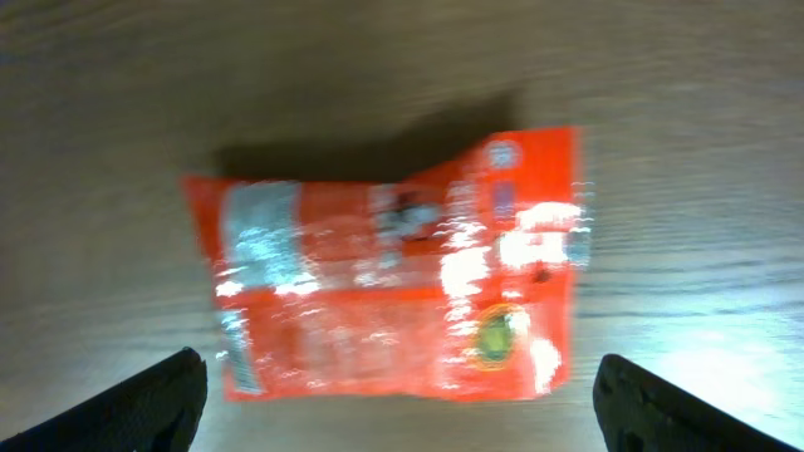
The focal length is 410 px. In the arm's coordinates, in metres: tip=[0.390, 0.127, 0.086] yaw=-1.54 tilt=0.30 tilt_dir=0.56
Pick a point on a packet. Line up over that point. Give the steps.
Packet: pixel (395, 283)
Spot straight below the gripper: (424, 287)
Gap right in the image ≈ -0.012 m
Gap up in the image ≈ 0.001 m
Image right, in the arm's axes = (cos(yaw), sin(yaw)) = (cos(-1.54), sin(-1.54)) = (0.031, -1.000)
Image up, in the arm's axes = (-sin(yaw), cos(yaw)) = (1.000, 0.031)
Move = gap right × image right + gap up × image up = -0.012 × (0.031, -1.000) + 0.001 × (1.000, 0.031) = (0.001, 0.012) m
Target = tip + move = (0.390, 0.127) + (0.001, 0.012) = (0.391, 0.139) m
Distance to move = √(0.001² + 0.012²) = 0.012 m
Lined up to begin with (within 0.02 m)? 0.012 < 0.02, so yes
